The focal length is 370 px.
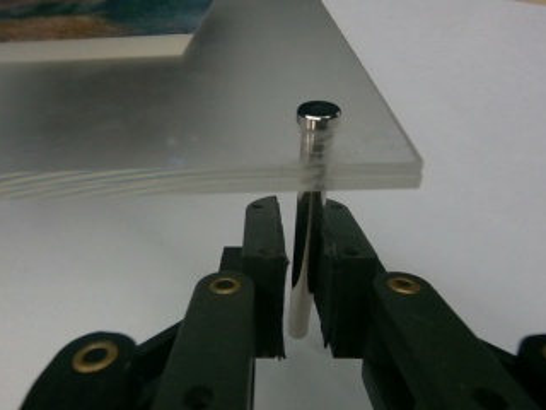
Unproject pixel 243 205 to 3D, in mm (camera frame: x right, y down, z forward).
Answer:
(-13, 0, 155)

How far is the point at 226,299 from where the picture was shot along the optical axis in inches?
2.56

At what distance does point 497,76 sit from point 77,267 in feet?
0.752

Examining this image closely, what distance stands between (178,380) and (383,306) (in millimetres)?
36

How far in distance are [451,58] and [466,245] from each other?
5.18 inches

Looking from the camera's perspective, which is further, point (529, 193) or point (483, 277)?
point (529, 193)

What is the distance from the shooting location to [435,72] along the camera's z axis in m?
0.211

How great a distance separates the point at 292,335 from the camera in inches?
4.39

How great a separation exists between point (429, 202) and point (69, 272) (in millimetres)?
145

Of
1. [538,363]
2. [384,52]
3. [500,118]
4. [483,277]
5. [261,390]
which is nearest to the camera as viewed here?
[538,363]

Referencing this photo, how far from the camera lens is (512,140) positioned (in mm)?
174

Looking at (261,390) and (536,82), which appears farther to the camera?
(536,82)

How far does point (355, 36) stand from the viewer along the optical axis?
241 millimetres

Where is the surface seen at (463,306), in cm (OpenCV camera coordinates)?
(6.3, 3.4, 12.5)

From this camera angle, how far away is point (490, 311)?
0.123 meters

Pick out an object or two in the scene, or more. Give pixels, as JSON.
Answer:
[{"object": "layered panel", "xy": [115, 128]}, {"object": "pin", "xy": [316, 128]}]

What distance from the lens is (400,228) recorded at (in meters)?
0.146

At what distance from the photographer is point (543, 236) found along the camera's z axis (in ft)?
0.462
